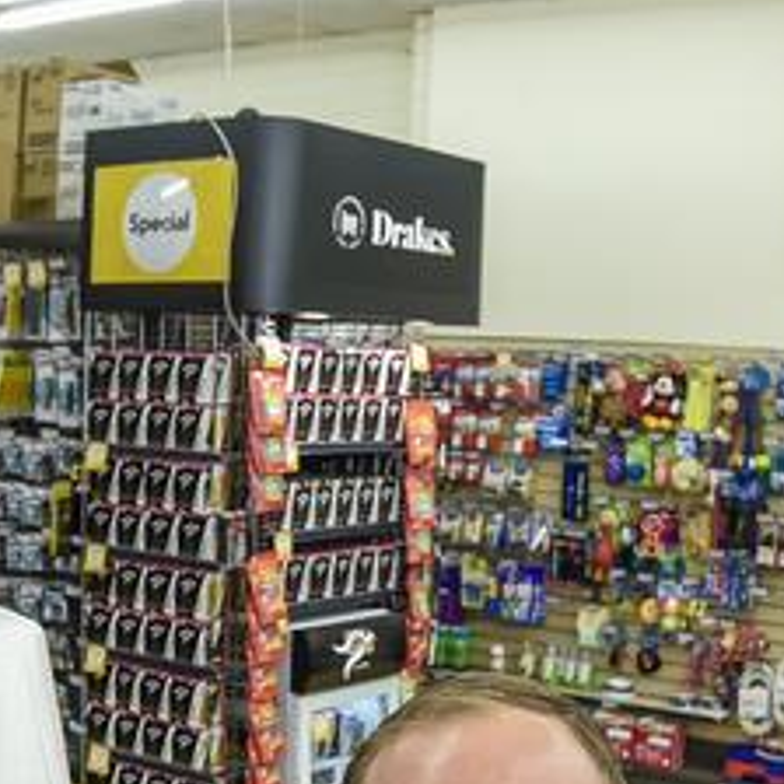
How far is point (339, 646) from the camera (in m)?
5.93
